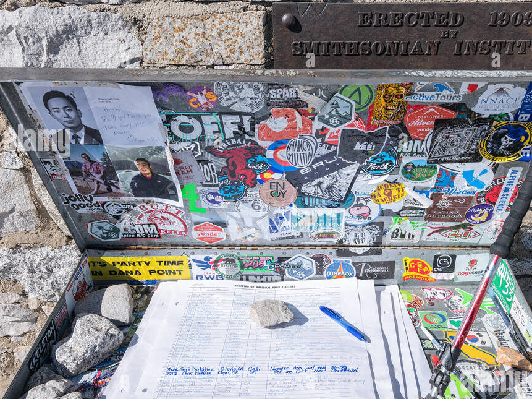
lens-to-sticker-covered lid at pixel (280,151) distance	93 centimeters
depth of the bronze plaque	95 centimeters
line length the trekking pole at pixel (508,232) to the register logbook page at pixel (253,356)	47 centimeters
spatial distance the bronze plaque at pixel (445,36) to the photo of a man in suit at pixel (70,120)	66 centimeters
